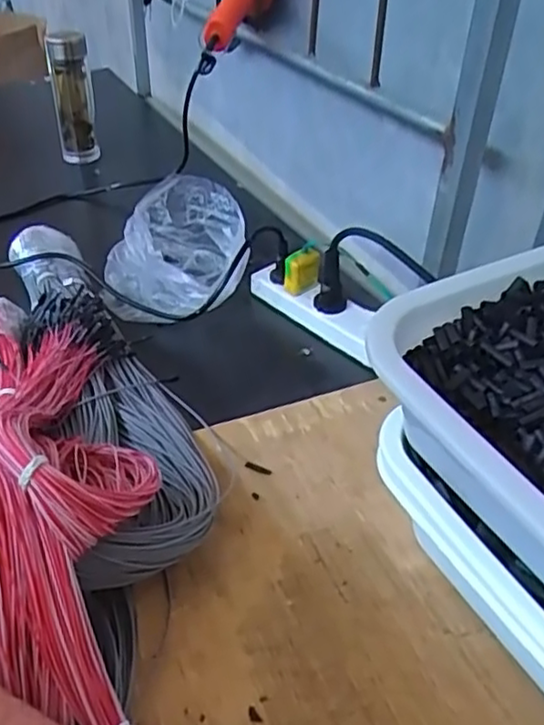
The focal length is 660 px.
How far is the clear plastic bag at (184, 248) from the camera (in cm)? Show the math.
Edges: (176, 174), (176, 315)
Actual size ~ 17.2 cm
Size in pixels = 315 - 174 = 141 px
Distance from the camera = focal length * actual size / size in pixels = 660 * 17.2 / 141 = 80.5 cm
